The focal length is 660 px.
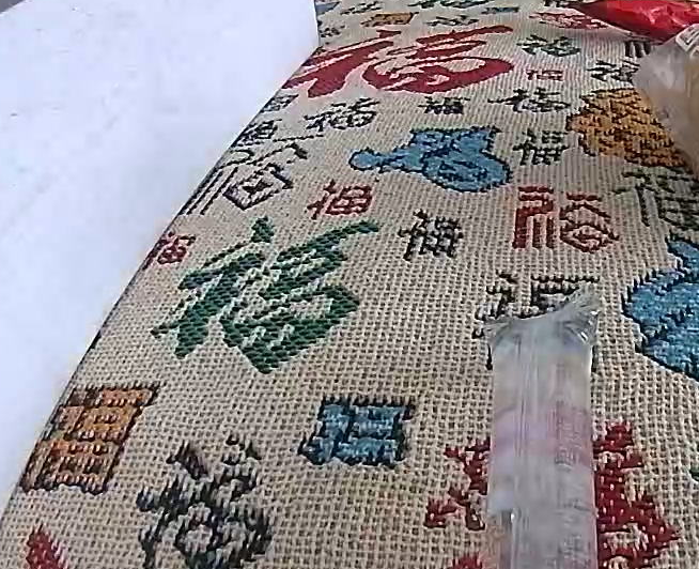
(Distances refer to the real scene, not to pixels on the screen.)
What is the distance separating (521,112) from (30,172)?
0.192 m

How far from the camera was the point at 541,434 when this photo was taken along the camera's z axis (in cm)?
13.4

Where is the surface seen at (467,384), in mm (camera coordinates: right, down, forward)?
(27, 23, 149)

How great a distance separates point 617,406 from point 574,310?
0.115 ft

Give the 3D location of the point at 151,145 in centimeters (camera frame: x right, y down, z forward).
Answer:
(-7.0, -5.1, 22.2)

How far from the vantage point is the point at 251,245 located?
0.709 feet

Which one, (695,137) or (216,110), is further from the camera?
(216,110)

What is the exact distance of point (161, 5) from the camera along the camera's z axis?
0.217 meters

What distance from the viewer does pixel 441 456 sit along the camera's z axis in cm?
13.5

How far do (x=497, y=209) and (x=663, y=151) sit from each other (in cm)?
7.9

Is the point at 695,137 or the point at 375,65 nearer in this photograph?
the point at 695,137

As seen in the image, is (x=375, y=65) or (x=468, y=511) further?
(x=375, y=65)

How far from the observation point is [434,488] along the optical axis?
0.129 meters

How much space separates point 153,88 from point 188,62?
0.027 m

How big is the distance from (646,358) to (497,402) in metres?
0.039

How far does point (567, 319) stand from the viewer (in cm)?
16.2

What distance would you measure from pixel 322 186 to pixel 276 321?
0.245ft

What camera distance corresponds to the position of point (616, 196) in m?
0.209

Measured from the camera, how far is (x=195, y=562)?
125mm

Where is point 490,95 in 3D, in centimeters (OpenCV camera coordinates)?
(5.9, -8.8, 29.0)

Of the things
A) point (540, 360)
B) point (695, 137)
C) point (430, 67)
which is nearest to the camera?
point (540, 360)

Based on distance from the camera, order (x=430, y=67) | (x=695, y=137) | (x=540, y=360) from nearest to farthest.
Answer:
(x=540, y=360) → (x=695, y=137) → (x=430, y=67)

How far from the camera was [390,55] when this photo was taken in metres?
0.357
